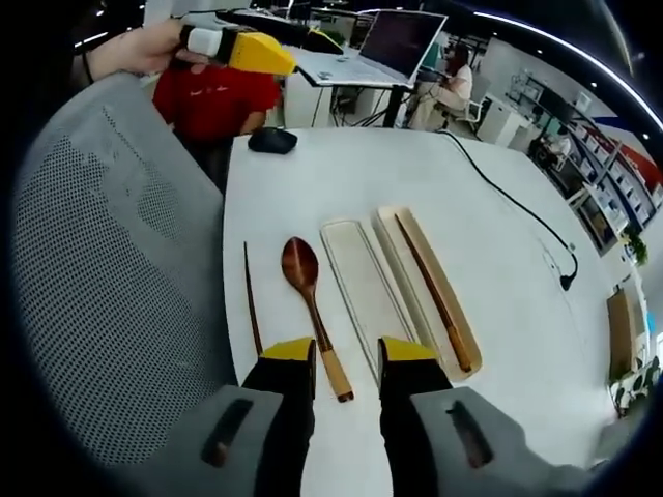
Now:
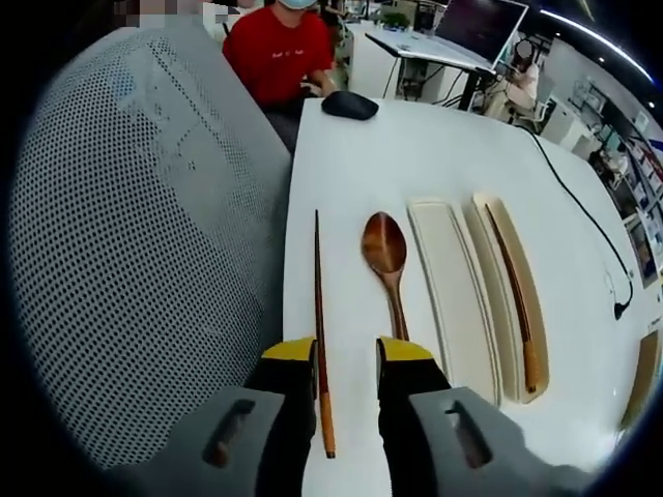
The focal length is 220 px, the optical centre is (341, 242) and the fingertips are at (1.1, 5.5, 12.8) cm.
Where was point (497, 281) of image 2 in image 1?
[406, 281]
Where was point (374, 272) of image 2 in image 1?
[293, 287]
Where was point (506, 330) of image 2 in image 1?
[421, 323]
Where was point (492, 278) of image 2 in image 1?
[402, 279]
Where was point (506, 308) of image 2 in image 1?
[416, 303]
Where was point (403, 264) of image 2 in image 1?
[316, 278]
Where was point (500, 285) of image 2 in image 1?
[409, 284]
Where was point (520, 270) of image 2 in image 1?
[433, 269]
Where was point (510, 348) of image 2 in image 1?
[428, 337]
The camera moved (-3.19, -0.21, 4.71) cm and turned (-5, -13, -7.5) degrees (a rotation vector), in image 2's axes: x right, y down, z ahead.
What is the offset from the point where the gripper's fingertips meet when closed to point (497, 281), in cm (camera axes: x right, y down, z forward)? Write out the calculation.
In image 1: (406, 281)
Lens distortion: too large to triangulate
Depth ≈ 17.7 cm
Right of the camera ≈ 15.5 cm
Down from the camera ≈ 3.9 cm
Offset = (right, down, depth) - fingertips = (15.5, 3.9, 17.7) - (1.1, 5.5, 12.8) = (14.4, -1.6, 4.9) cm
Between the fingers? no
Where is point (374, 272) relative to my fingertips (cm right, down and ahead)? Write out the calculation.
In image 1: (293, 287)
Lens distortion: too large to triangulate
Depth ≈ 19.4 cm
Right of the camera = (x - centre x) * depth / focal length = (374 - 341) * 19.4 / 220 = 2.9 cm
Down from the camera = (y - centre y) * depth / focal length = (272 - 242) * 19.4 / 220 = 2.6 cm
Offset = (right, down, depth) - fingertips = (2.9, 2.6, 19.4) - (1.1, 5.5, 12.8) = (1.8, -2.9, 6.6) cm
Between the fingers? no
